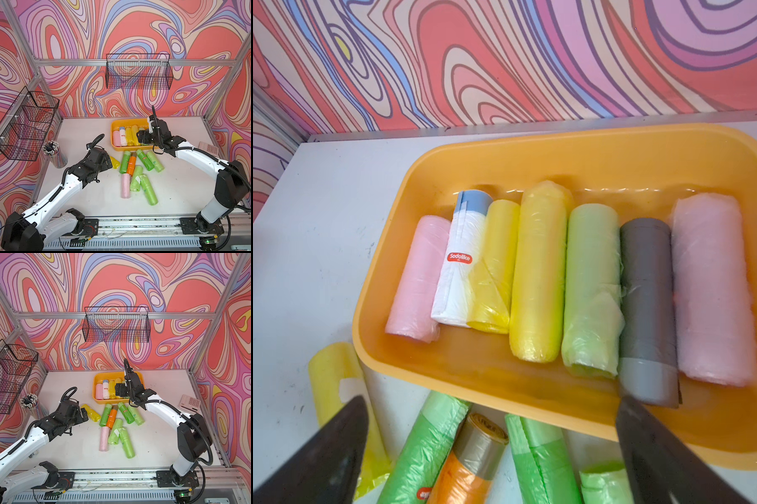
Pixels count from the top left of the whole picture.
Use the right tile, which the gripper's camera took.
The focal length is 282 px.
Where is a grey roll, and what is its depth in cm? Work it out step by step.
Position in the image: (647, 306)
Opposite edges: (623, 314), (674, 311)
Span in the image = √((674 − 623)² + (314 − 311)²) = 51 px
Physical span ≈ 4.1 cm
Depth = focal length × physical span / span in the image = 282 × 4.1 / 51 = 22.7 cm
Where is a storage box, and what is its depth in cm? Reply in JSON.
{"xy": [581, 148], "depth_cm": 29.7}
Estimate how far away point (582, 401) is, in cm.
25.0
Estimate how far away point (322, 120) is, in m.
0.589
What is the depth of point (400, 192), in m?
0.343
